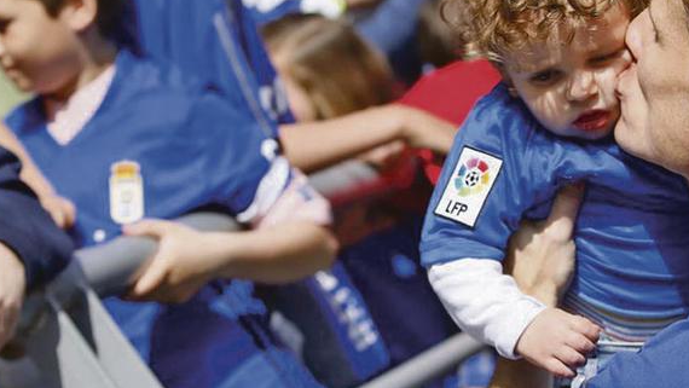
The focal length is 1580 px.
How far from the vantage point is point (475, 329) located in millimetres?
2213

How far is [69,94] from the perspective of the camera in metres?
3.17

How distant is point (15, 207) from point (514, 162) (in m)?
0.75

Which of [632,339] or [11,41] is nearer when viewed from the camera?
[632,339]

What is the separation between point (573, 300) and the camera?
7.57 ft

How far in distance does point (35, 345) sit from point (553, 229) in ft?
2.65

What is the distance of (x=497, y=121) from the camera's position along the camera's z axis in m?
2.24

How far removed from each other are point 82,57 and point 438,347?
1056 mm

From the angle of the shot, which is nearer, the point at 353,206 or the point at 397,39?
the point at 353,206

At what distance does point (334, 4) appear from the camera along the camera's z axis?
14.3 ft

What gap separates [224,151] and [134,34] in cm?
52

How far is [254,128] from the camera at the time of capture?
3143mm

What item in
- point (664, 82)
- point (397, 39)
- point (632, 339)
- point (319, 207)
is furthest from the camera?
point (397, 39)

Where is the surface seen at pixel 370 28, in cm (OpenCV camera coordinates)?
(8, -48, 460)

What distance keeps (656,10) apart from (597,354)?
0.55 meters

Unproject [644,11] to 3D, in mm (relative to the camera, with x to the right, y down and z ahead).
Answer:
(383, -233, 2006)

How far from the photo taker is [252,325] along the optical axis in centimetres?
317

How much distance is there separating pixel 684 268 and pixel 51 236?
923 mm

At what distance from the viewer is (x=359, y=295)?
149 inches

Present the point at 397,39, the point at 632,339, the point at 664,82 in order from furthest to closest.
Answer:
the point at 397,39 → the point at 632,339 → the point at 664,82

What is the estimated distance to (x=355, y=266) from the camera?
3944 millimetres

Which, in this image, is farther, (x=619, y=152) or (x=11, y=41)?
(x=11, y=41)

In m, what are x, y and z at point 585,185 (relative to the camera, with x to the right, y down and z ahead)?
(0.34, -0.01, 2.22)
